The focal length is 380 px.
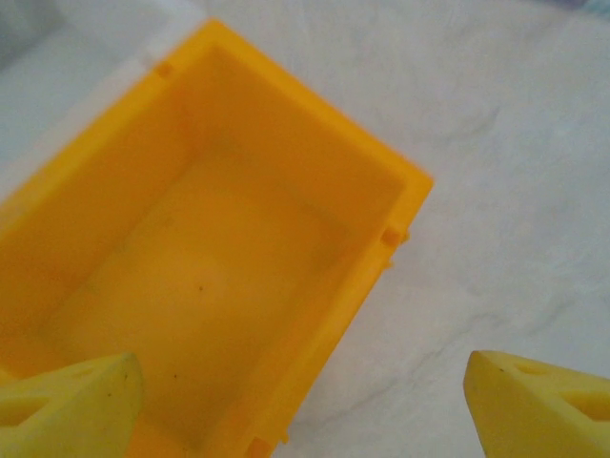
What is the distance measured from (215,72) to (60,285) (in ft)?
0.400

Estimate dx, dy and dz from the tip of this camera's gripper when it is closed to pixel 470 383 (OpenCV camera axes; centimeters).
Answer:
(4.1, 0.2, -0.2)

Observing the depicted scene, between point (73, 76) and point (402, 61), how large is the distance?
8.65 inches

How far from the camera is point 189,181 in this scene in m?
0.215

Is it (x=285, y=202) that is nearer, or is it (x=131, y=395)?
(x=131, y=395)

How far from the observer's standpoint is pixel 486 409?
0.084 metres

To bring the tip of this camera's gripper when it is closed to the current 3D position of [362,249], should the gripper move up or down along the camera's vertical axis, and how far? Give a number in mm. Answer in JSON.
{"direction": "up", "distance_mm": 27}

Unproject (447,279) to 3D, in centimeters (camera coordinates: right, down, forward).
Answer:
(9.1, 3.0, 23.0)

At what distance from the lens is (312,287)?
8.32 inches

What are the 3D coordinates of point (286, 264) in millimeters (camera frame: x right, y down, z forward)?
(-7, 20, 213)

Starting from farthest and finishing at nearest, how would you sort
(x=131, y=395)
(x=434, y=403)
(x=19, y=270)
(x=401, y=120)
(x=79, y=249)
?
(x=401, y=120) > (x=434, y=403) > (x=79, y=249) > (x=19, y=270) > (x=131, y=395)

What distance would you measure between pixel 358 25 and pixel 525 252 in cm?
19.8

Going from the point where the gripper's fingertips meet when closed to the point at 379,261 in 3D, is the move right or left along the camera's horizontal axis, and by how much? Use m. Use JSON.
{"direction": "right", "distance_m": 0.030}

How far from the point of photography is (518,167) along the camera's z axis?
0.263 metres

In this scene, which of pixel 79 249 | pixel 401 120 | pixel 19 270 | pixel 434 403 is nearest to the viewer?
pixel 19 270

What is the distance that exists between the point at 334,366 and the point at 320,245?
6.8 cm

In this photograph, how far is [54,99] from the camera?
220 mm

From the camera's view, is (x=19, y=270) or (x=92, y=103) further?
(x=92, y=103)

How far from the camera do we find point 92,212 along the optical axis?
0.517ft

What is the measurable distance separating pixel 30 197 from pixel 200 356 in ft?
0.360

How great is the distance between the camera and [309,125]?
162 millimetres

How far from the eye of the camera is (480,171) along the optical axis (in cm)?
25.6

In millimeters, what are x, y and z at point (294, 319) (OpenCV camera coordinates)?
(-2, 48, 204)

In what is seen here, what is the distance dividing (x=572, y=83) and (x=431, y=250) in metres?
0.196

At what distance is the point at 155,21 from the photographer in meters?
0.246

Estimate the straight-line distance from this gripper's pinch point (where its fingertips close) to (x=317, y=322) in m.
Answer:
0.050

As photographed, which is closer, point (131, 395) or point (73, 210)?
point (131, 395)
